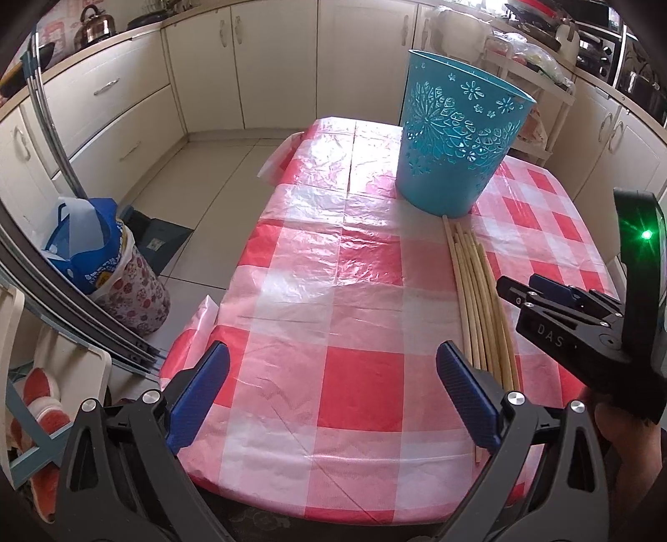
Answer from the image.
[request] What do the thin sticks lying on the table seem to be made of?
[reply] Wood or bamboo
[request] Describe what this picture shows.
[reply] A kitchen with pale cupboards, where a table with a checked cover holds a teal bin and a row of thin sticks, with gripper jaws in the foreground and another gripper device at the right.
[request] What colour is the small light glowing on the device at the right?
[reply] Bright green
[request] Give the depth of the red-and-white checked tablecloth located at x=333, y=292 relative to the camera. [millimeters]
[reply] Its depth is about 205 mm.
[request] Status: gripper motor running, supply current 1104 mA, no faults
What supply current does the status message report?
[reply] The reported supply current is 1104 mA.
